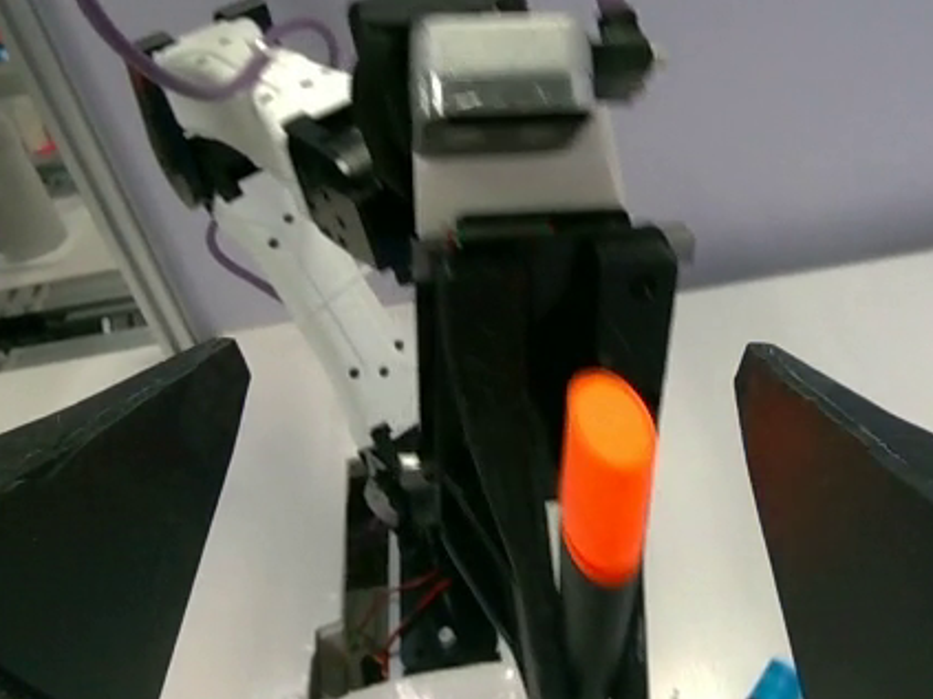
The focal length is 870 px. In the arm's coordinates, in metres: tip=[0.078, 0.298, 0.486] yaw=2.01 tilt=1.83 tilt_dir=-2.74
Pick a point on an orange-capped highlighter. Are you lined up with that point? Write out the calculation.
Orange-capped highlighter: at (612, 431)
Spot straight below the gripper: (555, 692)
Error right in the picture ≈ 0.020 m
Error up in the picture ≈ 0.006 m
Picture right, in the arm's axes = (cos(yaw), sin(yaw)) = (cos(2.01), sin(2.01)) = (-0.425, 0.905)
Picture up, in the arm's axes = (-sin(yaw), cos(yaw)) = (-0.905, -0.425)
Move = error right · picture right + error up · picture up = 0.020 · (-0.425, 0.905) + 0.006 · (-0.905, -0.425) = (-0.014, 0.016) m
New position = tip + move = (0.078, 0.298) + (-0.014, 0.016) = (0.064, 0.314) m
Distance to move = √((-0.014)² + 0.016²) = 0.021 m
Lined up (within 0.02 m)? 0.021 ≥ 0.02, so no
